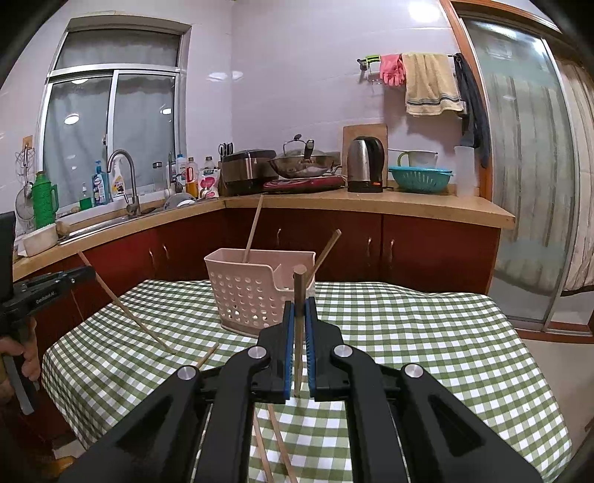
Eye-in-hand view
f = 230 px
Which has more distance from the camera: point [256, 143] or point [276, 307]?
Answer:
Point [256, 143].
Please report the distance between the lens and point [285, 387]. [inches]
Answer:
Roughly 2.4in.
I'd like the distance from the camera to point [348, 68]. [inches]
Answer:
Roughly 38.9in.
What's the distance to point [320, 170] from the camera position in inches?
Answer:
Roughly 39.7in.
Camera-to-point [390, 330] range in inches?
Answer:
Roughly 14.7in.
